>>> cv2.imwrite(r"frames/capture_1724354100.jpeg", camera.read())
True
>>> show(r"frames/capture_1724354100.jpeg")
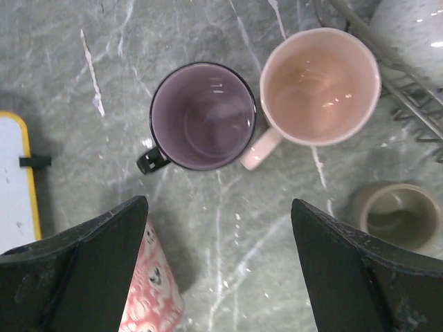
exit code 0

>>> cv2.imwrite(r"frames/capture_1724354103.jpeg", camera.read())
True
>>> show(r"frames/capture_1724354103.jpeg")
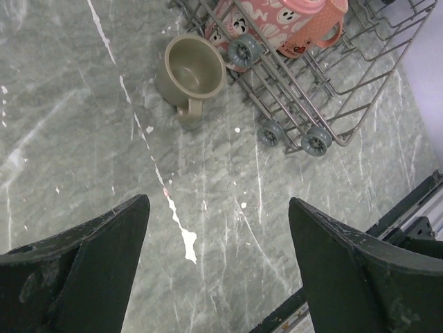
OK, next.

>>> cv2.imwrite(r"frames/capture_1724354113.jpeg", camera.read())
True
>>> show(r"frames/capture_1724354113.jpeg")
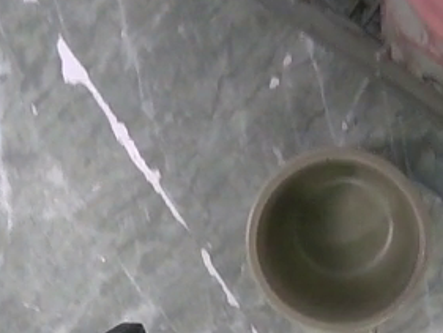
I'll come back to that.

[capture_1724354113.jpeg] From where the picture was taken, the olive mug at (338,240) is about 27cm away.
